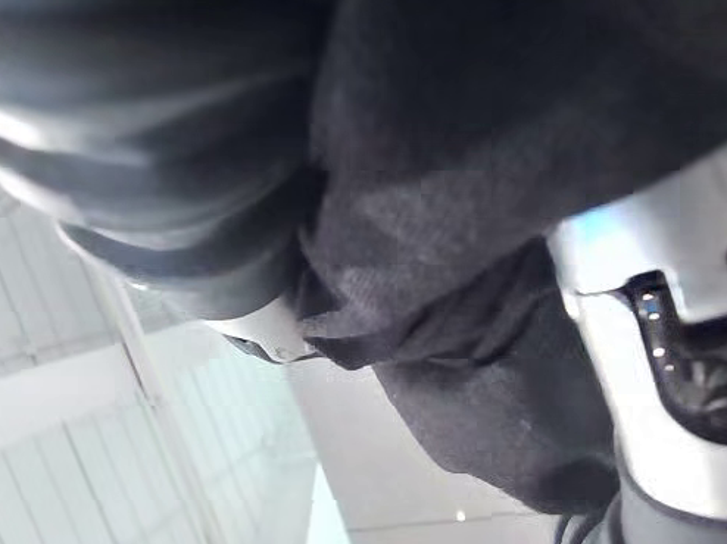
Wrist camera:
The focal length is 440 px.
How far away does the spot at pixel (334, 106) sit from the point where this was shot in millimetres? Digits only. 61
How far is the spot at pixel (713, 31) to the spot at pixel (695, 515) in millimetres? Digits only. 84
How far away does the spot at pixel (695, 515) sit from the point where this was shot in millimetres? Digits only. 74
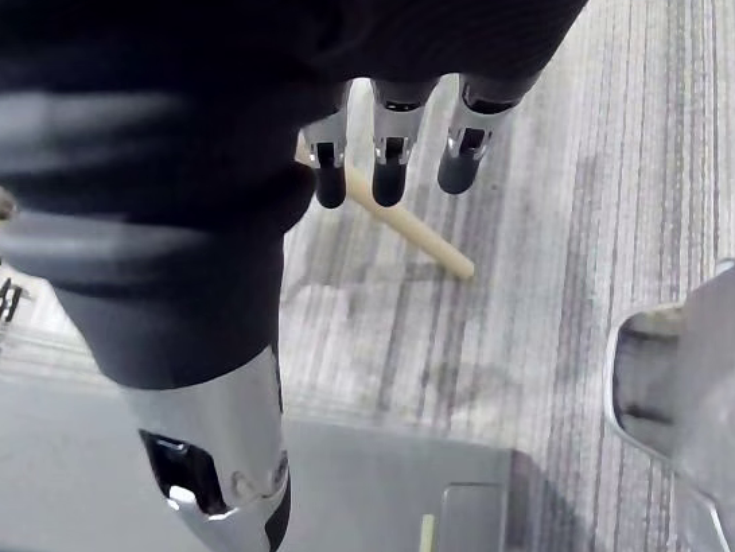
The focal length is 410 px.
How far away does the spot at pixel (81, 471) sit from the point where this was shot in millimetres? Digits only. 125
How far is the spot at pixel (387, 494) to the spot at pixel (684, 361) in millimetres? Digits only. 165
How far away does the spot at pixel (97, 415) sit from the point where this was shot in millimetres? Digits only. 135
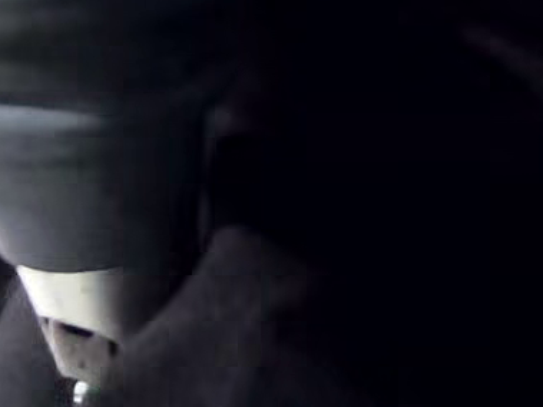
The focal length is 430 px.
How far away does the spot at pixel (69, 118) sit from the point where this was shot in millimetres? Digits only. 47
How far is the spot at pixel (108, 275) to the spot at pixel (99, 40) in millimetres? Digits only. 32
How far away does the spot at pixel (99, 40) sit from the point where this was shot in millimetres? Digits only. 43
